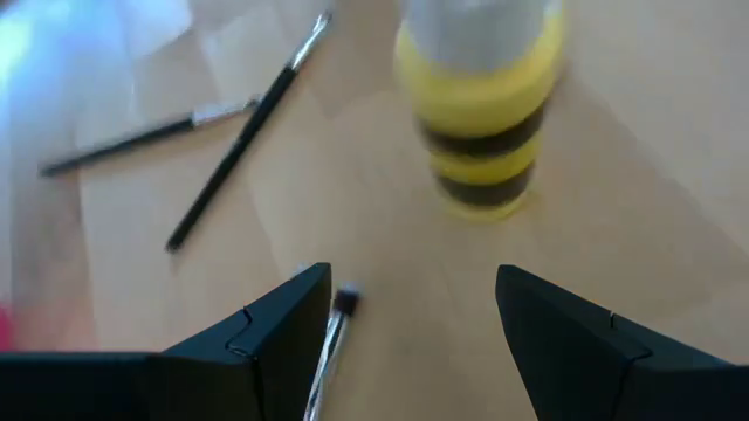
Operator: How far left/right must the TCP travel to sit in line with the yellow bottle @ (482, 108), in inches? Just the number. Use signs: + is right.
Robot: 0.4
